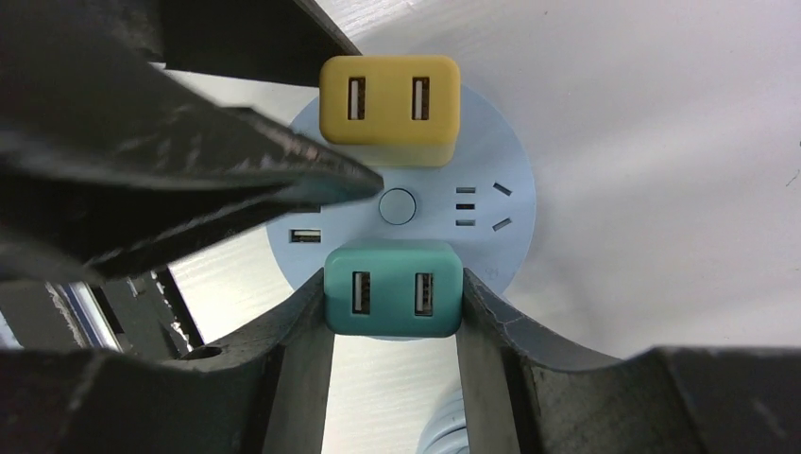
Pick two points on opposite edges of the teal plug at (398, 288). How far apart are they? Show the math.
Actual size ≈ 3.9 cm
Edges: (324, 288), (462, 288)
Size in the image = 462 − 324 = 138 px
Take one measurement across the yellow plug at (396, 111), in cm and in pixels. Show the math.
Actual size ≈ 3.9 cm
Edges: (319, 111), (459, 111)
Size in the image = 459 − 319 = 140 px
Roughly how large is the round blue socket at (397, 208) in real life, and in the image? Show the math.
Actual size ≈ 1.4 cm
Edges: (397, 188), (397, 224)
Size in the image = 224 − 188 = 36 px
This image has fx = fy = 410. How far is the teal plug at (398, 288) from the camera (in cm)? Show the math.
Distance from the camera = focal length × actual size ÷ size in the image = 410 × 3.9 ÷ 138 = 11.6 cm
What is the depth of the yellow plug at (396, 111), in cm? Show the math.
Distance from the camera = focal length × actual size ÷ size in the image = 410 × 3.9 ÷ 140 = 11.4 cm
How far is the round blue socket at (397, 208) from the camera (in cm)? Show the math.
Distance from the camera = focal length × actual size ÷ size in the image = 410 × 1.4 ÷ 36 = 15.9 cm
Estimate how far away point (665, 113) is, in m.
0.169
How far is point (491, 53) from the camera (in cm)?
17.6
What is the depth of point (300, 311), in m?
0.099
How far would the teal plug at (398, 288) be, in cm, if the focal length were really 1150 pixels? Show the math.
Distance from the camera = focal length × actual size ÷ size in the image = 1150 × 3.9 ÷ 138 = 32.5 cm
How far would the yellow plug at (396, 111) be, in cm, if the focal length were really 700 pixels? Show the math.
Distance from the camera = focal length × actual size ÷ size in the image = 700 × 3.9 ÷ 140 = 19.5 cm
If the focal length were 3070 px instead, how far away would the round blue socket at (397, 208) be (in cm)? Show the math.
Distance from the camera = focal length × actual size ÷ size in the image = 3070 × 1.4 ÷ 36 = 119.4 cm
